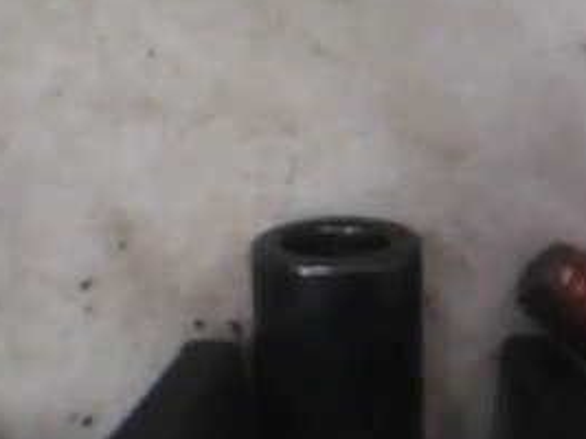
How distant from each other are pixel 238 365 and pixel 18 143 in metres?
0.035

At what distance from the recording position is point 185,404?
10.1 cm

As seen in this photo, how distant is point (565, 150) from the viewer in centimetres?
11.6

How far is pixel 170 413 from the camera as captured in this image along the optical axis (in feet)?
0.325

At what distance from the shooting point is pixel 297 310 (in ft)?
0.352

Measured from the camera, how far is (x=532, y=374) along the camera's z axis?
0.350 ft

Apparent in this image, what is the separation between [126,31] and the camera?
4.57 inches

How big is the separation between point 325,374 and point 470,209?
0.025 metres

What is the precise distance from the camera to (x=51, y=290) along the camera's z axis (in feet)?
0.409

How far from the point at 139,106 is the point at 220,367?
0.030 m

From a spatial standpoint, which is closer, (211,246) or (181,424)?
(181,424)

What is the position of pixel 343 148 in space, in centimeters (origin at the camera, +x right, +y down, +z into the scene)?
(0.6, -0.8, 11.8)

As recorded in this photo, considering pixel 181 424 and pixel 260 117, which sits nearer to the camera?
pixel 181 424

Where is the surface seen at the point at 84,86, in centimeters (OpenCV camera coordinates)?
(-2.3, -1.4, 11.8)

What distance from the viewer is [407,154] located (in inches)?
4.62

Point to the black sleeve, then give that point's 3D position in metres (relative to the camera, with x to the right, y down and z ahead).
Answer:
[334, 400], at (0.004, 0.018, 0.109)

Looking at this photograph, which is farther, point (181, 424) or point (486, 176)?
point (486, 176)
